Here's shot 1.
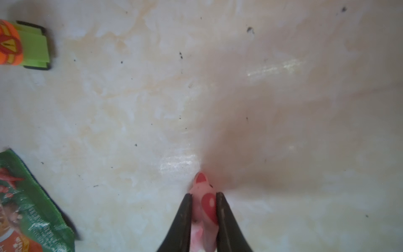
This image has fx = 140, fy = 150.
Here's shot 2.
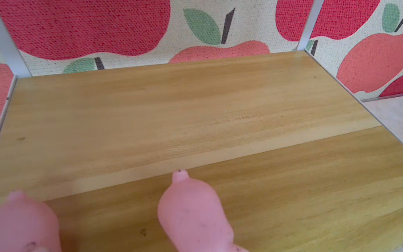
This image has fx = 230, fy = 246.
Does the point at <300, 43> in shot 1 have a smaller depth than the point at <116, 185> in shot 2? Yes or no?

yes

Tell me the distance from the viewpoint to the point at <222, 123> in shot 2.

183 mm

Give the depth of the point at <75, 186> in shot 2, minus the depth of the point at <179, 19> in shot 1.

49 mm

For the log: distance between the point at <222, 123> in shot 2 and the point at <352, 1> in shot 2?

333 mm

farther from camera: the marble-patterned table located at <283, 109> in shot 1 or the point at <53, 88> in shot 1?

the point at <53, 88> in shot 1

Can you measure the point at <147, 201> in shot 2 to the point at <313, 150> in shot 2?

123 mm

